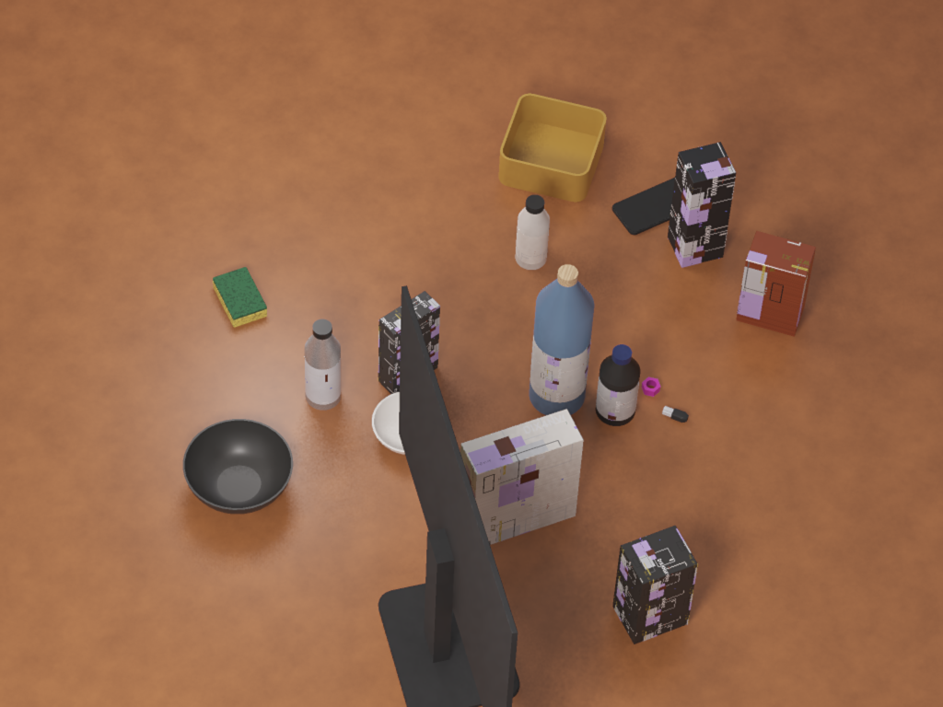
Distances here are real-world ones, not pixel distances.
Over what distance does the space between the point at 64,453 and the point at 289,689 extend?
0.546 m

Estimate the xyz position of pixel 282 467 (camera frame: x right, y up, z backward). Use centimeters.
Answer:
(-28.8, -17.3, -472.4)

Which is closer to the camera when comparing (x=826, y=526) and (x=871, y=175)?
(x=826, y=526)

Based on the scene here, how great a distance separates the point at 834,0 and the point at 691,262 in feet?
2.131

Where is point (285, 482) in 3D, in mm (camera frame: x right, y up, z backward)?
(-279, -195, -4670)

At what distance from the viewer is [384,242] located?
5.022m

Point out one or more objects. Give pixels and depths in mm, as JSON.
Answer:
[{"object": "nut", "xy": [650, 382], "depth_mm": 4863}, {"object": "box", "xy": [701, 204], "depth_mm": 4888}]

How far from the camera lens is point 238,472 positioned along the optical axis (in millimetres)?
4742

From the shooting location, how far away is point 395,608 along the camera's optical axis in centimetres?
460.0

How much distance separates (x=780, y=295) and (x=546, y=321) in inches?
17.08

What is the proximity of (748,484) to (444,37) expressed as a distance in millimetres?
1024

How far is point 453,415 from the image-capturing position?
15.823 ft

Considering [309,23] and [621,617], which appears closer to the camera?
[621,617]

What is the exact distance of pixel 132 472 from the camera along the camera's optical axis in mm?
4741

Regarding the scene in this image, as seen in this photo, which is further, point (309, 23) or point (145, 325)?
point (309, 23)

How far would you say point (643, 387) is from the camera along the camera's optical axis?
4854 mm

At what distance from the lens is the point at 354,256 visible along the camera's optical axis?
5003 millimetres

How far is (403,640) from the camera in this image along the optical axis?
4568 millimetres
